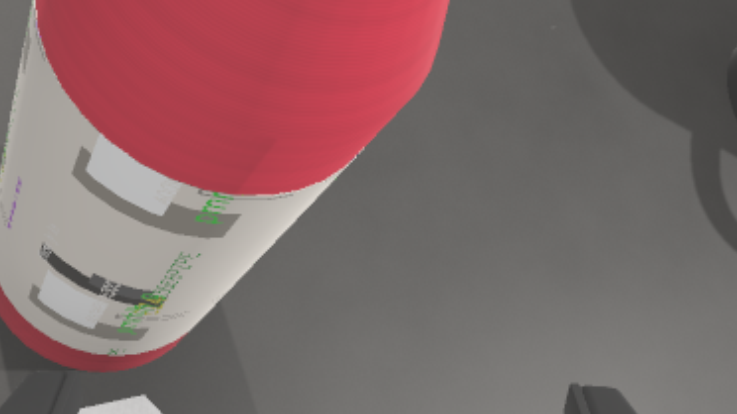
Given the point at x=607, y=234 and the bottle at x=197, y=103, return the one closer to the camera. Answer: bottle at x=197, y=103
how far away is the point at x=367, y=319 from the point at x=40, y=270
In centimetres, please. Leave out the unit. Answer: 9.8
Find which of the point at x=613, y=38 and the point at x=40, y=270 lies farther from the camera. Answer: point at x=613, y=38
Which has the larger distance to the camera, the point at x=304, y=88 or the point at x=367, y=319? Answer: point at x=367, y=319
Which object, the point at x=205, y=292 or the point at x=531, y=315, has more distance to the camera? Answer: point at x=531, y=315
